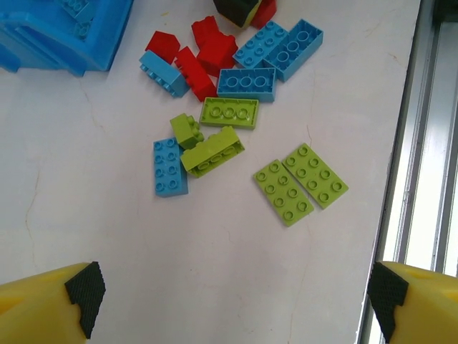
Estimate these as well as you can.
**Question:** Should a rope on the lime green bar at <313, 175> be pulled rightwards to centre it in the frame?
**Answer:** No.

**Question:** In a left-right mirrored copy of this photo, which side shows the lime green bar at <313, 175>, left or right?
**Answer:** Left.

**Question:** Which side of the image centre is crowded by the small blue brick at <158, 69>, right or left?
**Answer:** Left.

